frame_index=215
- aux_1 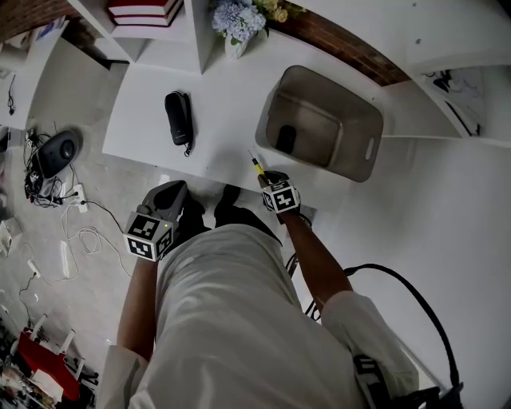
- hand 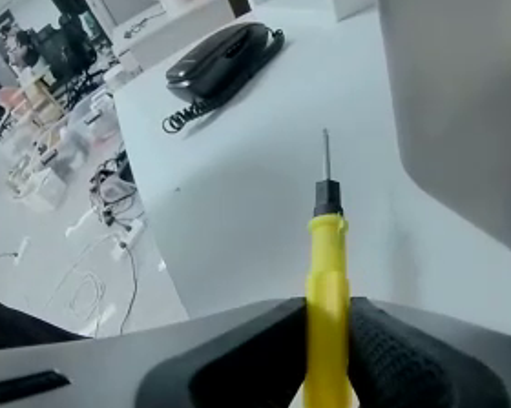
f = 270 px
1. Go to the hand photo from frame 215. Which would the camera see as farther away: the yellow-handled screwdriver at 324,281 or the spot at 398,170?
the spot at 398,170
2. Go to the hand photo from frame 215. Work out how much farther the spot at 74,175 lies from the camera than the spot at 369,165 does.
roughly 204.0 cm
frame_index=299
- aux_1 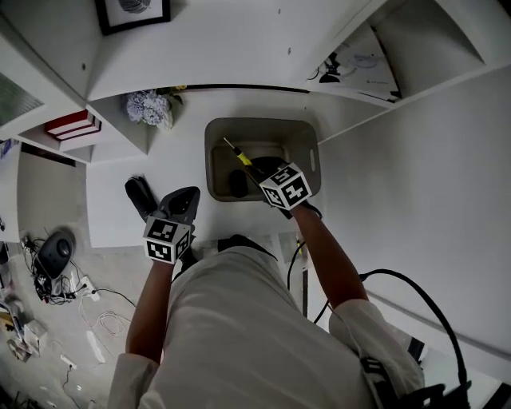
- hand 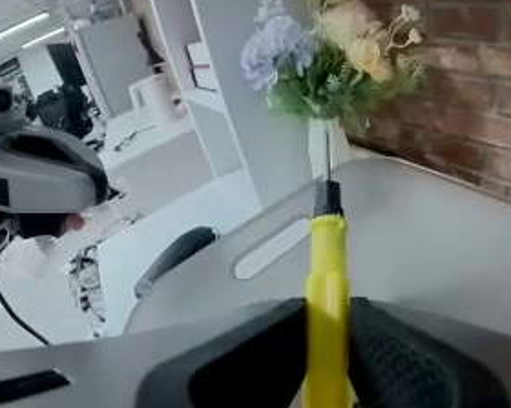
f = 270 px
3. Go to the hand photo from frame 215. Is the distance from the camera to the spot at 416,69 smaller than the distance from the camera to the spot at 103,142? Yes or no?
yes
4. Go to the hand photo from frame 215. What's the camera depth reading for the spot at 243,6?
roughly 108.5 cm
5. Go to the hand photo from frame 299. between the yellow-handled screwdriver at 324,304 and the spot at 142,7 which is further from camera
the spot at 142,7
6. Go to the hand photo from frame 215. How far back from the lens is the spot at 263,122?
roughly 27.2 cm
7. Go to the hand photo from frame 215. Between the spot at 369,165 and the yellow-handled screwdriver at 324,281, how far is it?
roughly 11.3 cm
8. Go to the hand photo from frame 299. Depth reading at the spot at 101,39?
roughly 204.4 cm
